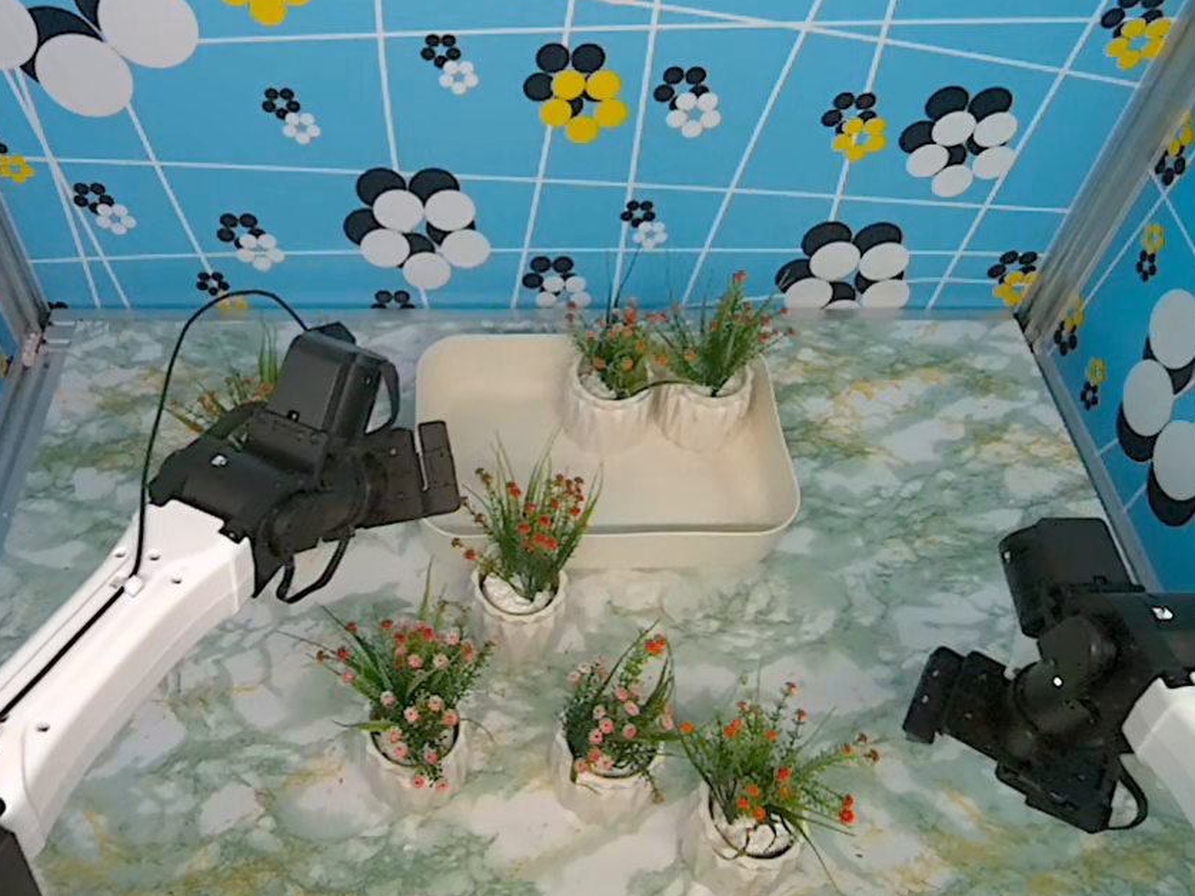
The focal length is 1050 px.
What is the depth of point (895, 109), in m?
1.065
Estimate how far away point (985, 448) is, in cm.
110.6
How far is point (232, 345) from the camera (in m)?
1.207
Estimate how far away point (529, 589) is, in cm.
92.2
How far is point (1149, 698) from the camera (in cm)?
52.9
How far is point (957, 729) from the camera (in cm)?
70.1
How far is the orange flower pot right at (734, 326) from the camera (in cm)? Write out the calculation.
Physical span ≈ 10.6 cm
Edge pixels: (691, 356), (777, 296)
Span in pixels = sqrt((777 - 691)^2 + (356 - 296)^2) = 105 px
Depth = focal length * physical span / span in pixels = 1050 * 10.6 / 105 = 106.0 cm
